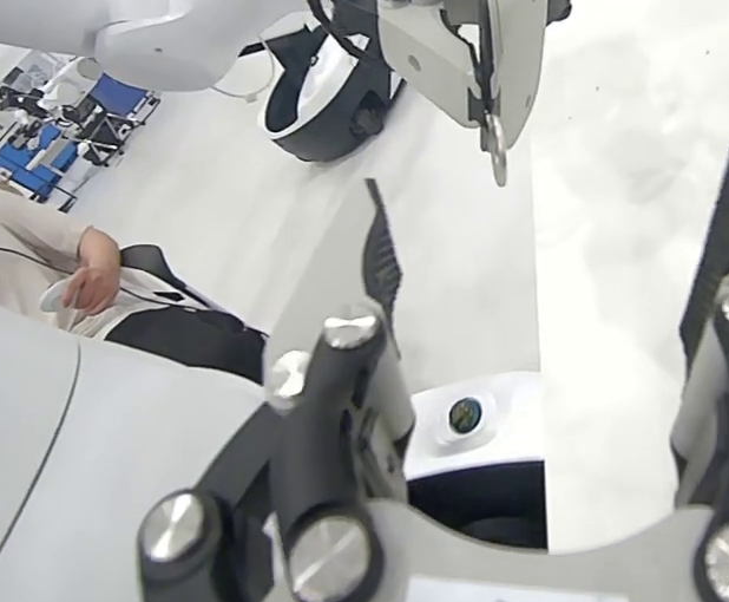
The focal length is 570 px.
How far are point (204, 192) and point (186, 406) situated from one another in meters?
3.518

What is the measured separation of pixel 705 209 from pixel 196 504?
280 millimetres

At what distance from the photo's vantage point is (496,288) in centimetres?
152.1

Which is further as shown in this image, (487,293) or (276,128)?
(276,128)

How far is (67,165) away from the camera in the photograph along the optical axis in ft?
17.370

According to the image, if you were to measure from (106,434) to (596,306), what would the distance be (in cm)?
29.6

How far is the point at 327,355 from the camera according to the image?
0.092 m

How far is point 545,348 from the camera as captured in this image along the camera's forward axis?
0.322 m

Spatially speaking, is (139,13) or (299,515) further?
(139,13)

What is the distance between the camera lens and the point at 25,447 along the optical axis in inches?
14.18

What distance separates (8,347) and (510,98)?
1.137 feet

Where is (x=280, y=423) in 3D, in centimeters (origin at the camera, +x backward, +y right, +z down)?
(-8.6, -1.1, 1.6)

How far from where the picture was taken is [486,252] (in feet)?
5.278

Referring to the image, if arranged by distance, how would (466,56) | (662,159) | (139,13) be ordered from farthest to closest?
(139,13) → (662,159) → (466,56)

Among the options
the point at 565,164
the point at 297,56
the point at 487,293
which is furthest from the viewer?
the point at 297,56

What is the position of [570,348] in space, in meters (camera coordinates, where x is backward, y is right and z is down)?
(-0.307, 0.113, 0.028)

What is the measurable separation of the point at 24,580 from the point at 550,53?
1.615ft

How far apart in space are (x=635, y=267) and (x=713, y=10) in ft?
0.663

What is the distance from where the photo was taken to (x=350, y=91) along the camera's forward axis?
2.264 m

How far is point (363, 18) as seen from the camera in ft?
0.578

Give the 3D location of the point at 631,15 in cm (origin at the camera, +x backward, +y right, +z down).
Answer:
(-38.7, 20.9, -22.5)

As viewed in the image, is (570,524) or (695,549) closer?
(695,549)

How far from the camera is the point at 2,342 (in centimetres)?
38.3
